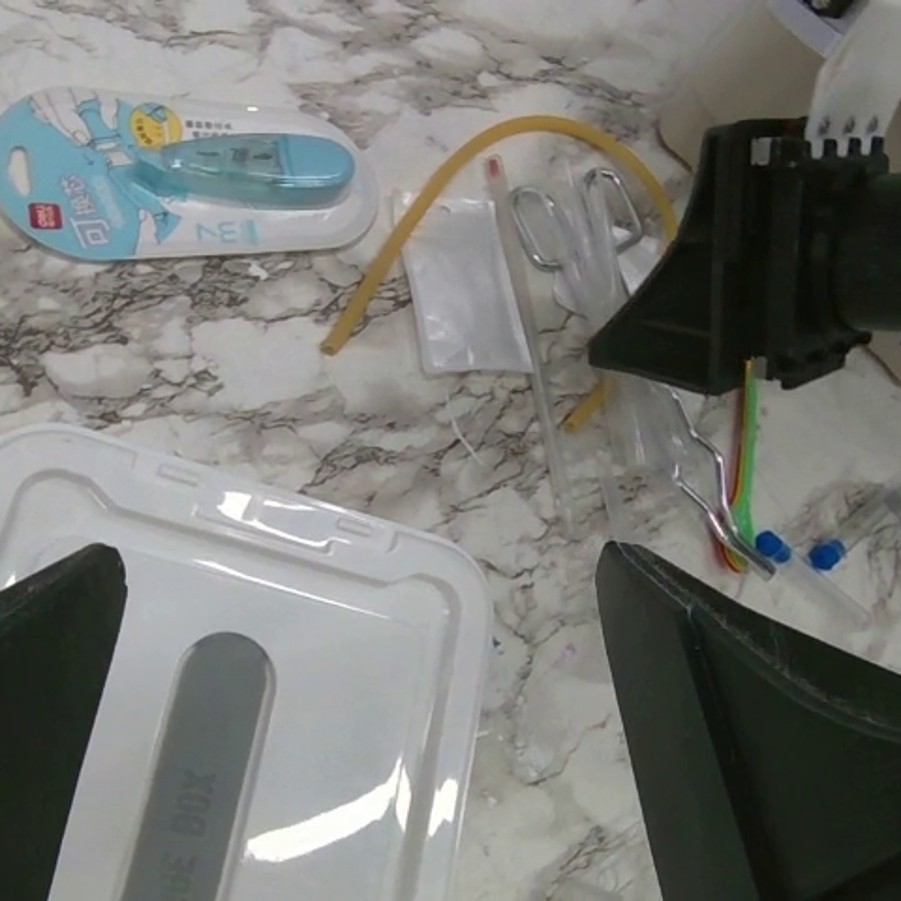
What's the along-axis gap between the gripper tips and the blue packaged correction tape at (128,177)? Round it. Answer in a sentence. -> Along the gripper's pointing direction, the blue packaged correction tape at (128,177) lies ahead of the fingertips by 0.23 meters.
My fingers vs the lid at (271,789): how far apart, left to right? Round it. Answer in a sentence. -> For the fingers to line up with the lid at (271,789), the hand should shift 0.04 meters to the left.
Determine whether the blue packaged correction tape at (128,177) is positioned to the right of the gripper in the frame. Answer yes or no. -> no
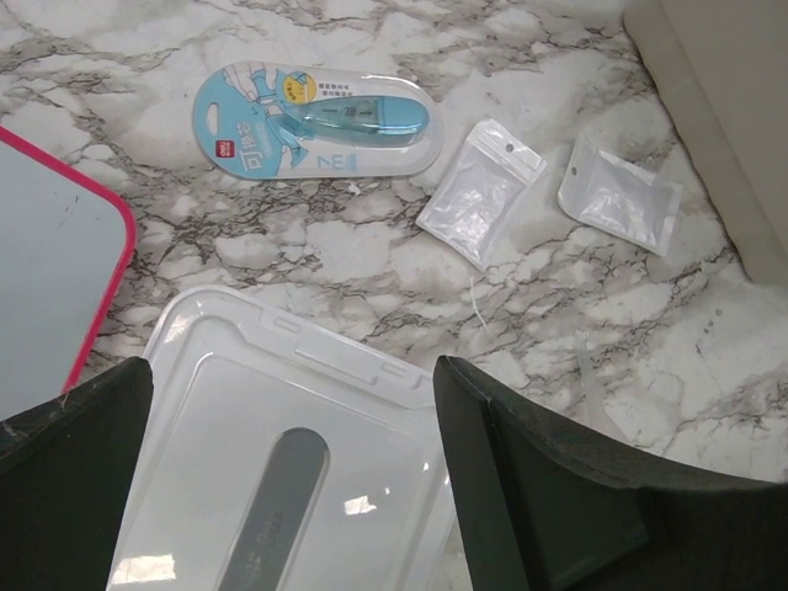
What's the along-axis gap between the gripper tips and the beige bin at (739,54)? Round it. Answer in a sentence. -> Along the gripper's pointing direction, the beige bin at (739,54) lies ahead of the fingertips by 0.26 meters.
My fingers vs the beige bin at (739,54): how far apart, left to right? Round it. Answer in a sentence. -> For the fingers to line up with the beige bin at (739,54), the hand should shift 0.28 meters to the right.
